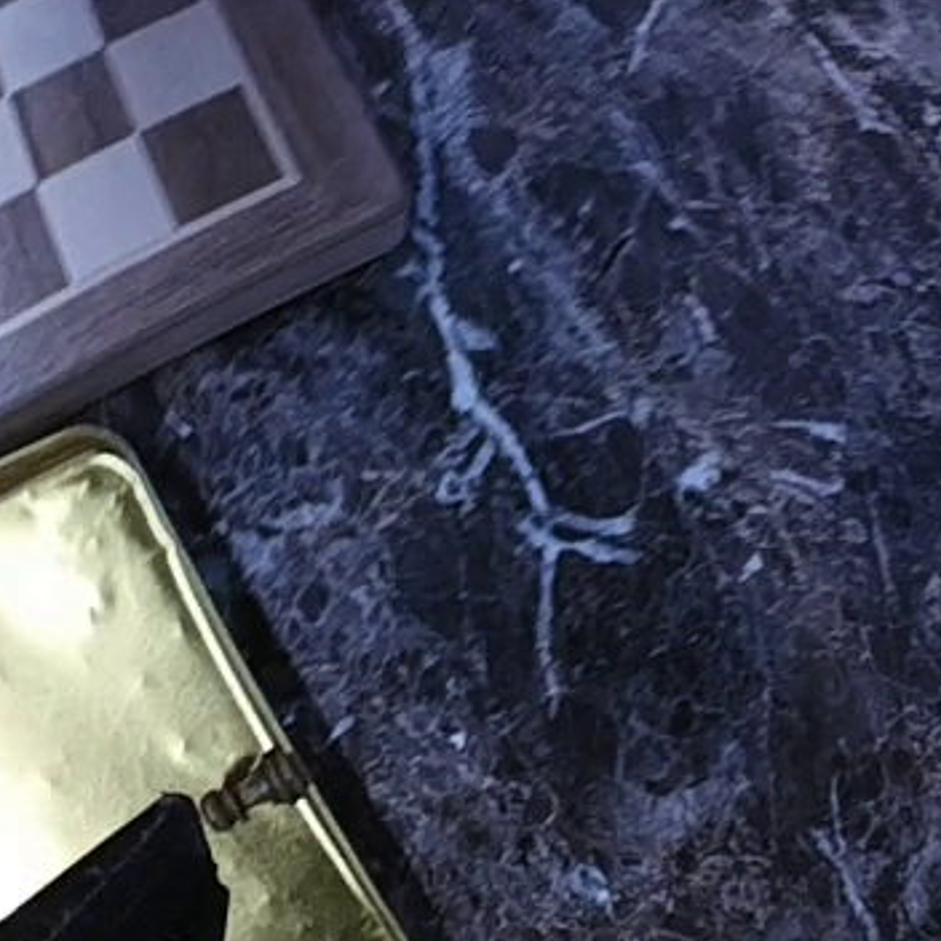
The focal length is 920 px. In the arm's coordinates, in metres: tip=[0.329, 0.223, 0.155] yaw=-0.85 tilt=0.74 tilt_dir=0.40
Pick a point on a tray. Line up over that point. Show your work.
Tray: at (4, 666)
Spot straight below the gripper: (445, 726)
Offset right in the image ≈ -0.118 m
Offset up in the image ≈ 0.008 m
Image right, in the arm's axes = (cos(yaw), sin(yaw)) = (cos(-0.85), sin(-0.85)) = (0.660, -0.751)
Image up, in the arm's axes = (-sin(yaw), cos(yaw)) = (0.751, 0.660)
Move = offset right × image right + offset up × image up = -0.118 × (0.660, -0.751) + 0.008 × (0.751, 0.660) = (-0.072, 0.094) m
Target = tip + move = (0.329, 0.223) + (-0.072, 0.094) = (0.257, 0.317) m
Distance to move = √((-0.072)² + 0.094²) = 0.118 m
Lined up already (within 0.02 m)? 0.118 ≥ 0.02, so no
